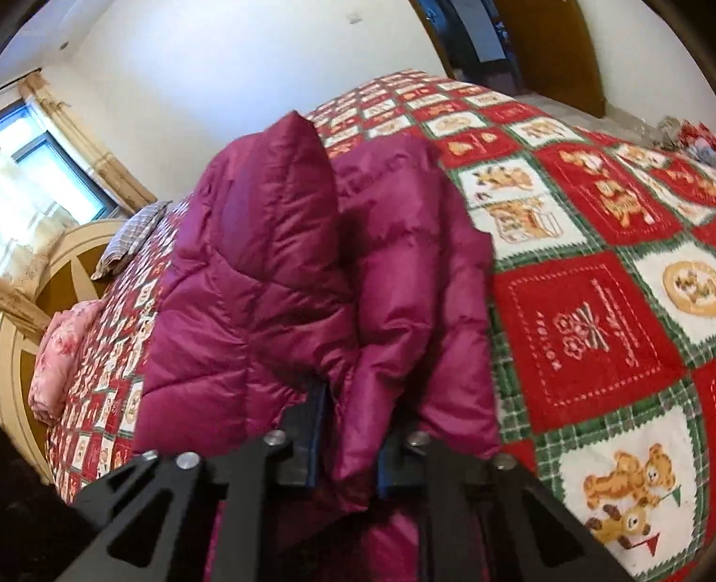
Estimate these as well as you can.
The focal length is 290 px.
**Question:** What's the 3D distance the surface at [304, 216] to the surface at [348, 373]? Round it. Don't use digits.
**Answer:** Six centimetres.

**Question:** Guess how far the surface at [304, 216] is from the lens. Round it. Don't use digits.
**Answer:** Eleven centimetres.

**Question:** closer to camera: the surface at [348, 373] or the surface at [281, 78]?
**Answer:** The surface at [348, 373].

